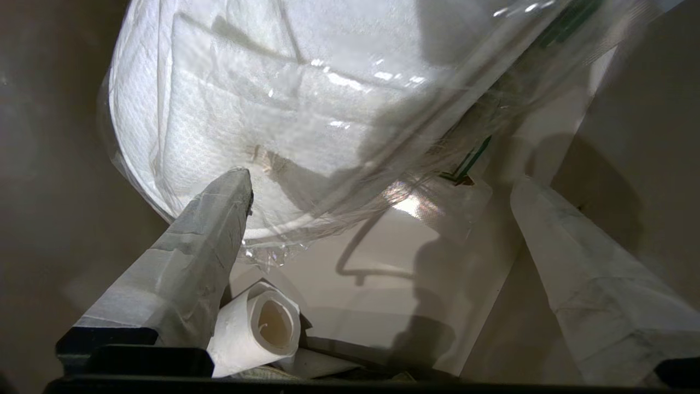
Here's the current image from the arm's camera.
Input: What's the depth of the spot at pixel <299, 323> in this frame (m)?
Output: Roughly 0.339 m from the viewpoint.
Input: What's the depth of the spot at pixel <49, 268> in this frame (m)?
Output: Roughly 0.175 m from the viewpoint.
Input: What's the depth of the spot at pixel <650, 120> in this frame (m)?
Output: Roughly 0.143 m from the viewpoint.
Input: What's the depth of the spot at pixel <698, 133> in this frame (m)?
Output: Roughly 0.120 m from the viewpoint.
